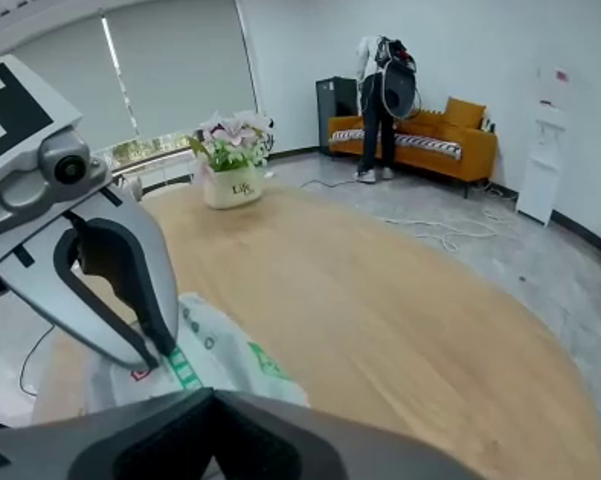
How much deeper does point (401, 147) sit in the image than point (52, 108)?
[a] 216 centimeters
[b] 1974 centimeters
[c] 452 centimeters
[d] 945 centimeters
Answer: a
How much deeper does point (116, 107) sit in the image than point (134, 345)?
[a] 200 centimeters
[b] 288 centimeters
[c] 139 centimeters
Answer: a
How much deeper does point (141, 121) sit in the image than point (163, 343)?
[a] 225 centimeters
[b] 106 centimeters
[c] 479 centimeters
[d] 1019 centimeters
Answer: a
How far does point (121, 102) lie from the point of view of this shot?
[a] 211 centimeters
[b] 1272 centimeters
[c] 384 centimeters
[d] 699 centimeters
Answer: a
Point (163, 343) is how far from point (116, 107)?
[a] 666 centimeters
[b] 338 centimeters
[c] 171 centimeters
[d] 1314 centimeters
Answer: b
